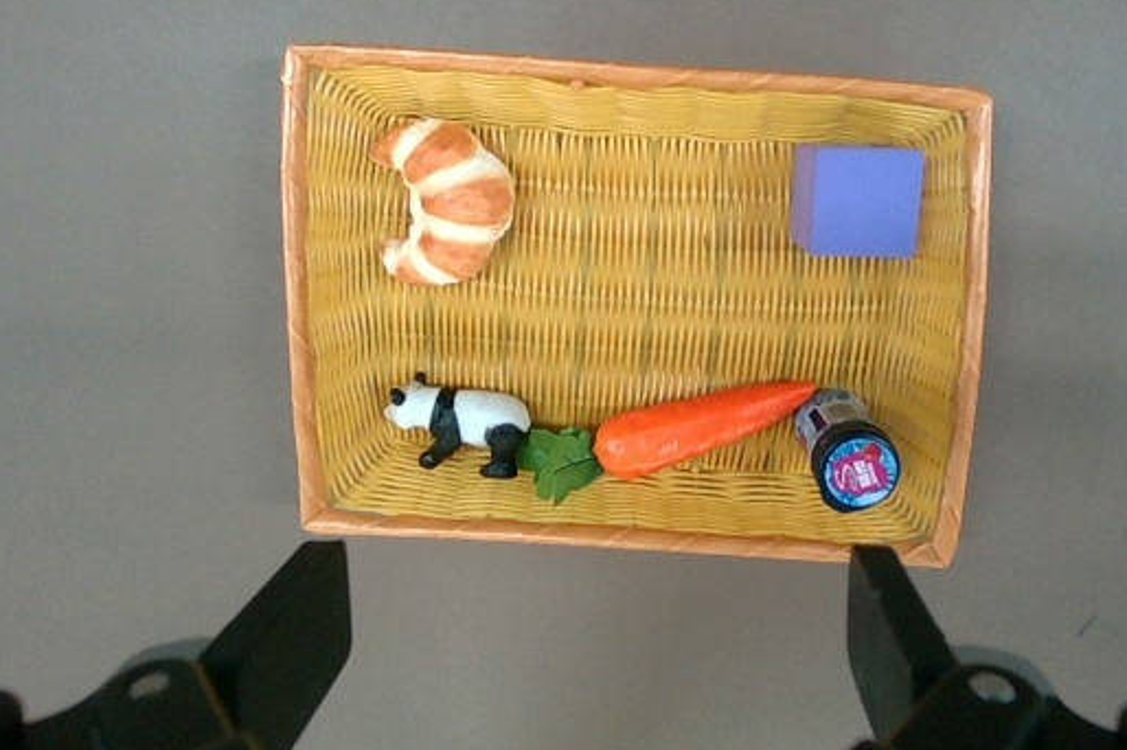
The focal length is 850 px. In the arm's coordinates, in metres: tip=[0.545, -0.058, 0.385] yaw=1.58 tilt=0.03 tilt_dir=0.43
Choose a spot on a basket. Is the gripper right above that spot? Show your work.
Basket: at (647, 277)
Going straight down, the gripper lands at: (628, 302)
Offset right in the picture ≈ 0.013 m
Offset up in the picture ≈ 0.016 m
Picture right, in the arm's axes = (cos(yaw), sin(yaw)) = (cos(1.58), sin(1.58)) = (-0.009, 1.000)
Picture up, in the arm's axes = (-sin(yaw), cos(yaw)) = (-1.000, -0.009)
Move = offset right × picture right + offset up × picture up = 0.013 × (-0.009, 1.000) + 0.016 × (-1.000, -0.009) = (-0.016, 0.013) m
Goal = tip + move = (0.545, -0.058) + (-0.016, 0.013) = (0.529, -0.045) m
Length of the move = √((-0.016)² + 0.013²) = 0.021 m
Lined up (within 0.02 m)? 0.021 ≥ 0.02, so no
